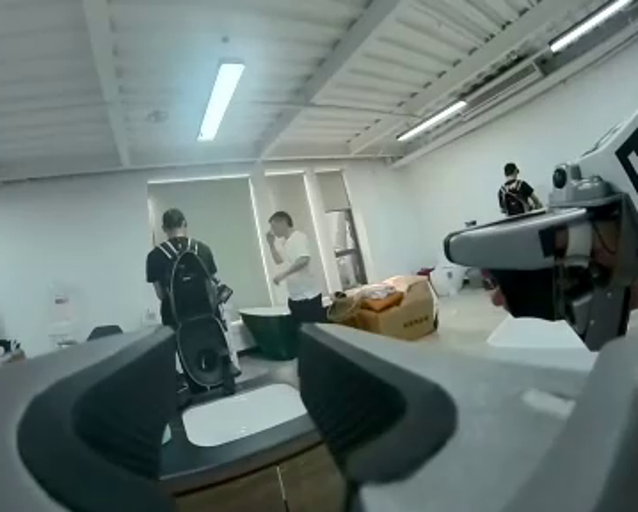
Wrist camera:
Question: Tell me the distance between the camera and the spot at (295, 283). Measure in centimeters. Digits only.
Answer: 295

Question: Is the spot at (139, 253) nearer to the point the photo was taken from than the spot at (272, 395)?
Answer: No.

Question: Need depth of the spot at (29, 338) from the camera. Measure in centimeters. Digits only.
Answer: 194

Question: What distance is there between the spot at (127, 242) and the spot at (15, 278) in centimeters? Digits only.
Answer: 148

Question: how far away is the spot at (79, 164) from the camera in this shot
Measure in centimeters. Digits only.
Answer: 220

